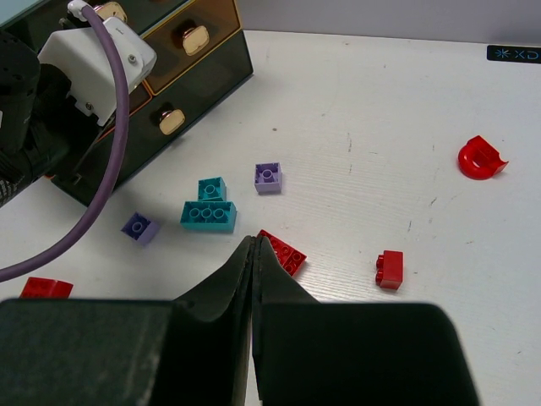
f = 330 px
Q1. If a wiper moved leftward across the whole photo, which would it pass later, the teal plastic brick near (201, 216) or the red two-by-four studded plastic brick near (38, 287)?
A1. the red two-by-four studded plastic brick

Q2. If the teal plastic brick near (201, 216) is tapped gently on its right side as the camera sees it, so it shifts a bit, are the red two-by-four studded plastic brick near (38, 287) and the teal plastic brick near (201, 216) further apart or closer together afterwards?
A2. closer together

